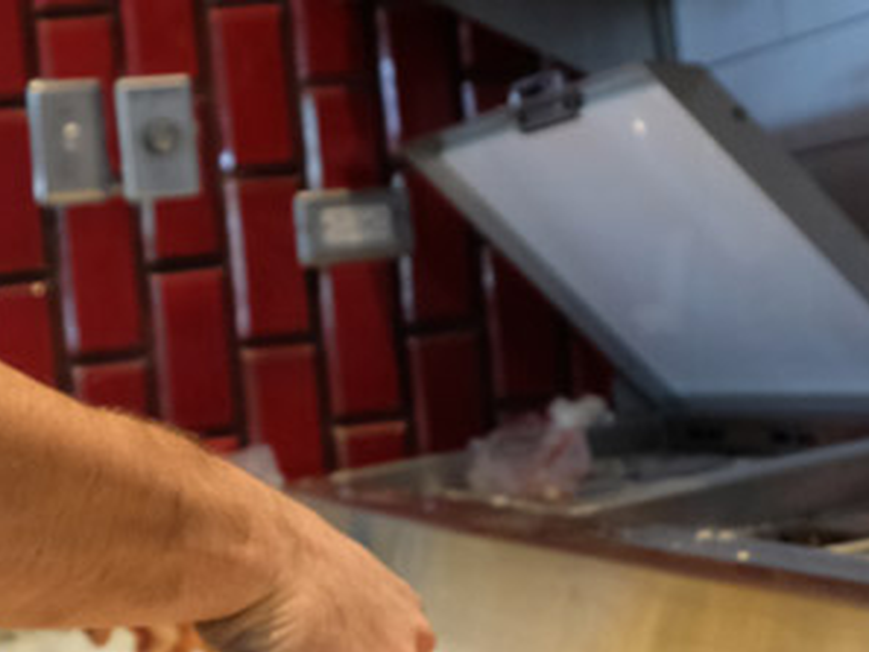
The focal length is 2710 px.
(1) The light switch plate seen at 156,138 — how long is it (m)? Roughly is fine.
Solution: 0.1 m
(2) More than 0.05 m wide: is that true of the light switch plate seen at 156,138? Reply YES or NO.
Solution: YES
(3) The light switch plate seen at 156,138 is how far from the plastic bag seen at 536,454 (m)? Roughly is fine.
Solution: 0.5 m
